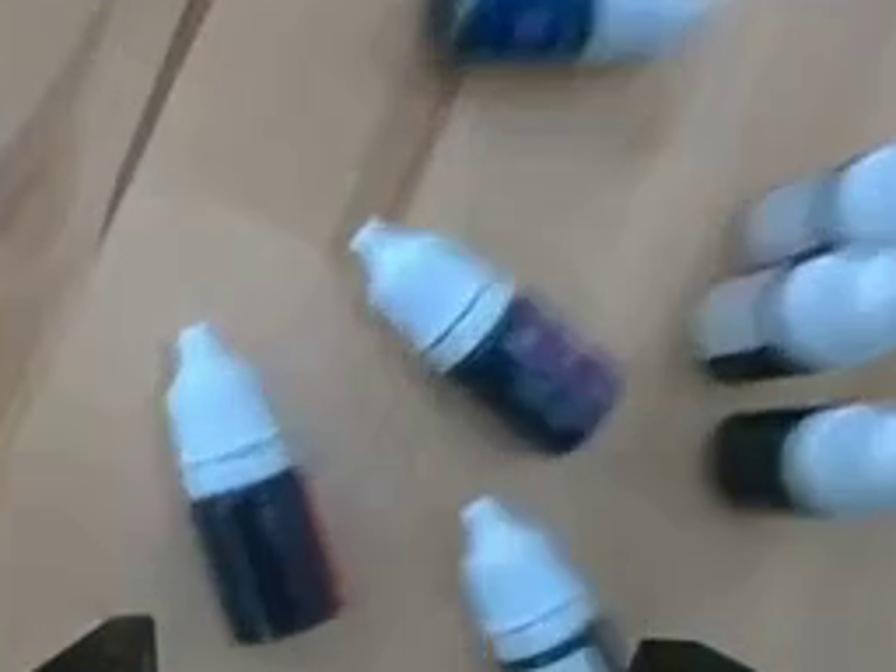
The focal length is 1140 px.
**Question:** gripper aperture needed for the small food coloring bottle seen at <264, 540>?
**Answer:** 1.6 cm

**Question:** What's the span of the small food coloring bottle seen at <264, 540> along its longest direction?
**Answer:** 4.8 cm

